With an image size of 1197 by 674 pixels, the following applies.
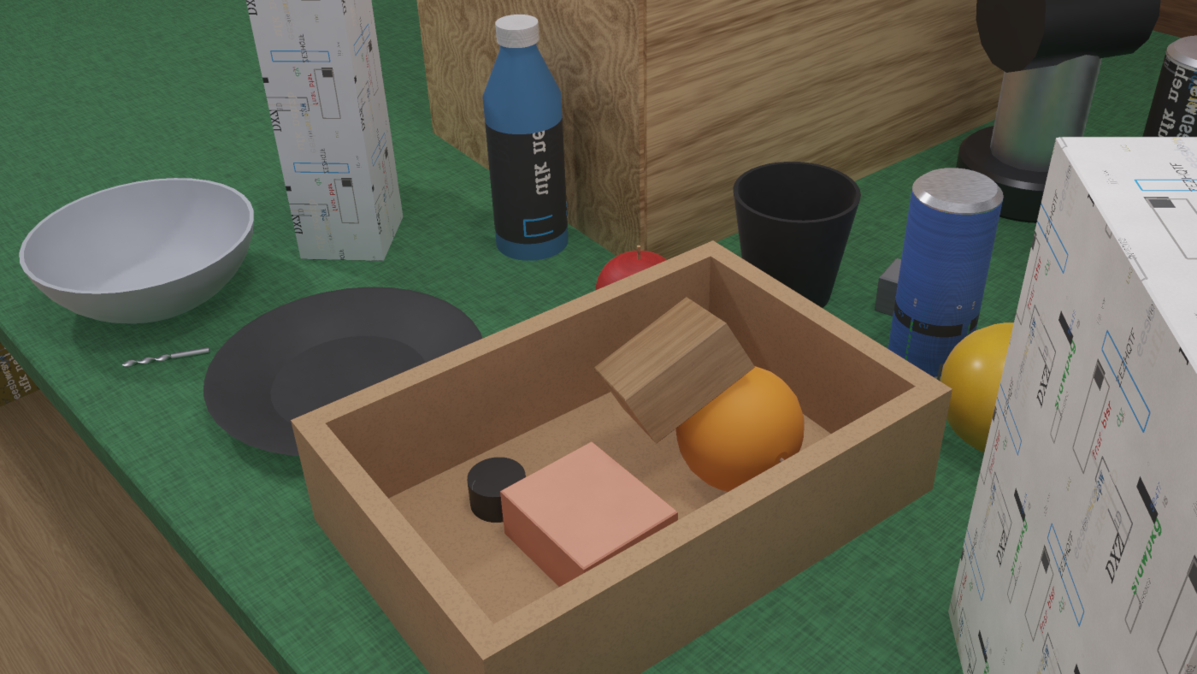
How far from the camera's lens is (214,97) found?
1.151 metres

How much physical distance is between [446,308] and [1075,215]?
479mm

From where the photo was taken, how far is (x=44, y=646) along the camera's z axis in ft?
4.529

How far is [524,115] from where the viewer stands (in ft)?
2.671

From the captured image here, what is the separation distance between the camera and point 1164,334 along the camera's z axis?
0.339 metres

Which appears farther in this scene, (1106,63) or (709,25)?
(1106,63)

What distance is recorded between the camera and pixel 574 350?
707 millimetres

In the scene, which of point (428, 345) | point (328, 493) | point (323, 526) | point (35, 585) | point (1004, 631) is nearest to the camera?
point (1004, 631)

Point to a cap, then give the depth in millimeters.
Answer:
(491, 486), 648 millimeters

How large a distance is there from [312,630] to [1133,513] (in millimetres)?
408

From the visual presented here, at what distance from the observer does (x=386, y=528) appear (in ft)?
1.810

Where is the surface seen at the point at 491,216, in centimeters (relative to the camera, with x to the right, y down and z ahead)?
(-8.8, -9.9, 94.2)

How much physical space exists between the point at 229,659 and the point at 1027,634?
43.80 inches

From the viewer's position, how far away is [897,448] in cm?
62.0

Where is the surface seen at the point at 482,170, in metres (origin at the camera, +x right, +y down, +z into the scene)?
(-0.102, -0.147, 1.008)

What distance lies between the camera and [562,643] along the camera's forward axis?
1.694ft

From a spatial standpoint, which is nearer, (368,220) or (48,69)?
(368,220)

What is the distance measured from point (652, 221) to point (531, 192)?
0.304 feet

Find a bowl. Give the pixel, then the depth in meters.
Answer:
(140, 249), 0.892 meters
